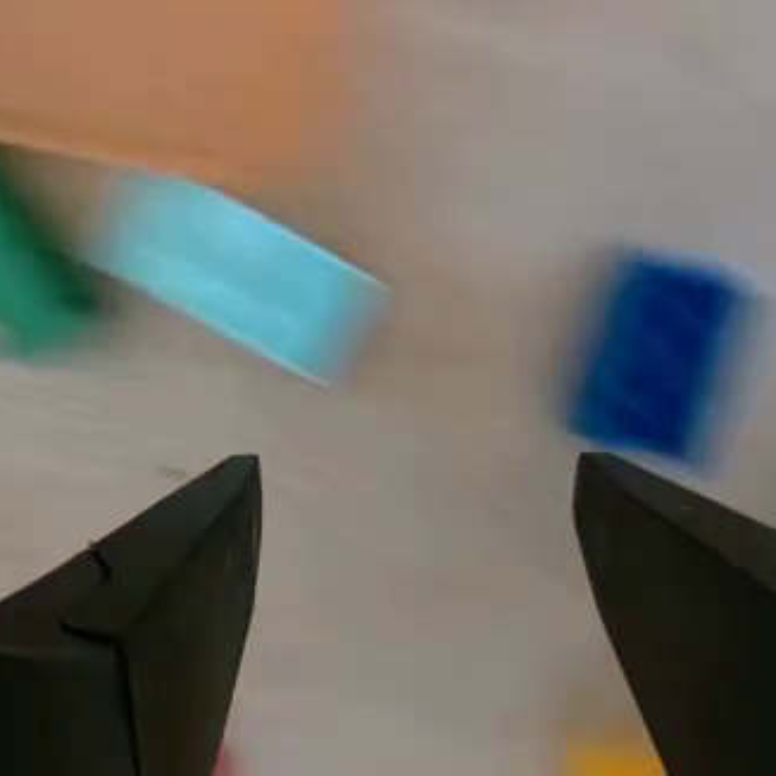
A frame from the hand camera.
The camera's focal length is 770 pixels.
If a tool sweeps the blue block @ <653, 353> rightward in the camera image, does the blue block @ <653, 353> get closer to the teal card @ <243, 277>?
No
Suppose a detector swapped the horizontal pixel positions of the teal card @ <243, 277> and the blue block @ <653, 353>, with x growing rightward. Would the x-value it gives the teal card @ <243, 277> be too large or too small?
Too large
